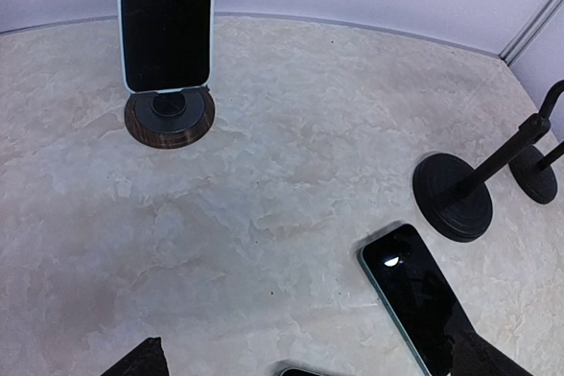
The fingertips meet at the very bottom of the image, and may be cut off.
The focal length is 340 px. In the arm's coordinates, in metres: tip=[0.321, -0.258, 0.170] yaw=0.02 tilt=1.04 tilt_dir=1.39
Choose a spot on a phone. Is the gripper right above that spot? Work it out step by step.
Phone: at (423, 305)
Going straight down, the gripper lands at: (243, 369)
Error right in the picture ≈ 0.160 m
Error up in the picture ≈ 0.053 m
Picture right, in the arm's axes = (cos(yaw), sin(yaw)) = (cos(0.02), sin(0.02)) = (1.000, 0.020)
Picture up, in the arm's axes = (-sin(yaw), cos(yaw)) = (-0.020, 1.000)
Move = error right × picture right + error up × picture up = 0.160 × (1.000, 0.020) + 0.053 × (-0.020, 1.000) = (0.159, 0.056) m
Target = tip + move = (0.321, -0.258) + (0.159, 0.056) = (0.480, -0.202) m
Distance to move = √(0.159² + 0.056²) = 0.169 m
Lined up (within 0.02 m)? 0.169 ≥ 0.02, so no
